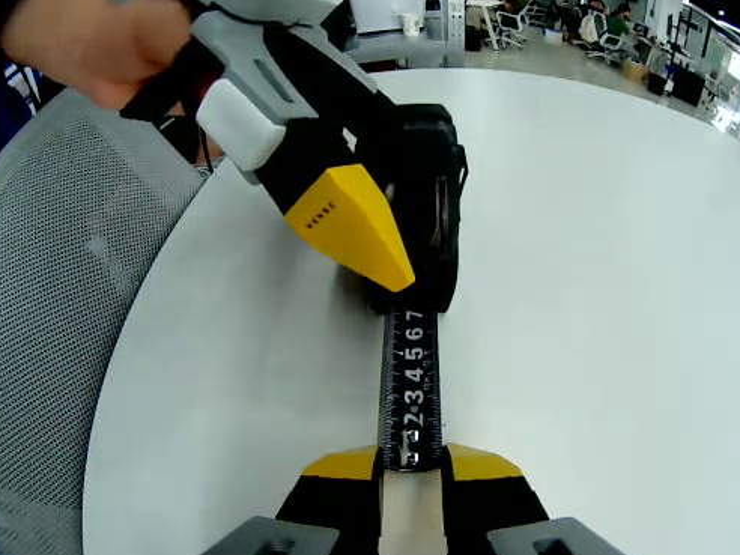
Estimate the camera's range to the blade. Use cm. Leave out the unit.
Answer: 12.3
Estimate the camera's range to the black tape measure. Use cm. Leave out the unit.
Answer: 11.9
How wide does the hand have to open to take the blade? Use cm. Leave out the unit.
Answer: 2.2
